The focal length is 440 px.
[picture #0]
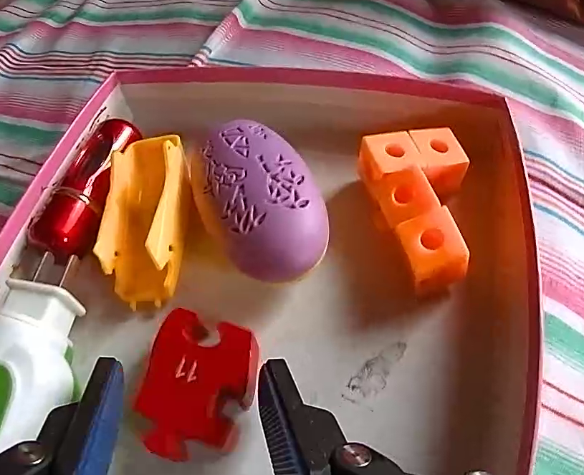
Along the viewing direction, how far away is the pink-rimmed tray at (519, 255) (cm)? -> Maybe 13.1 cm.
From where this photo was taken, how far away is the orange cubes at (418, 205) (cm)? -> 14.4 cm from the camera.
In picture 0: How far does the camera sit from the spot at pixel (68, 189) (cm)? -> About 15.7 cm from the camera.
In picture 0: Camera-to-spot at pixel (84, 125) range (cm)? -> Roughly 18.1 cm from the viewpoint.
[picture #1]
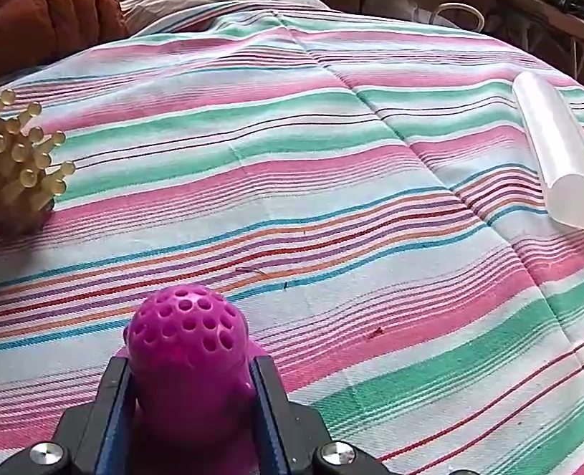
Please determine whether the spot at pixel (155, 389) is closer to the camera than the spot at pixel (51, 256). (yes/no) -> Yes.
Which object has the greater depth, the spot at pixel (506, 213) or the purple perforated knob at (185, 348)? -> The spot at pixel (506, 213) is the more distant one.
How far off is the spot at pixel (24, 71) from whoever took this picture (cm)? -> Around 28.4 cm.
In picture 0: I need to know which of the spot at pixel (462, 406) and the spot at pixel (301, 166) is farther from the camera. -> Looks like the spot at pixel (301, 166).
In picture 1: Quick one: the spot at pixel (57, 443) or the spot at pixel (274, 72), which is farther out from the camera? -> That would be the spot at pixel (274, 72).
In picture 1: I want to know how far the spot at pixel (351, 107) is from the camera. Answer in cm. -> The camera is 26.2 cm from the spot at pixel (351, 107).
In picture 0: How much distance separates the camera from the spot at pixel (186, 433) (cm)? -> Depth: 11.3 cm.
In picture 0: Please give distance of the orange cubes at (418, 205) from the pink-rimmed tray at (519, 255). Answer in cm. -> 3.8 cm or so.
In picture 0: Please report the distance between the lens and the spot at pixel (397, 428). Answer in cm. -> About 12.4 cm from the camera.
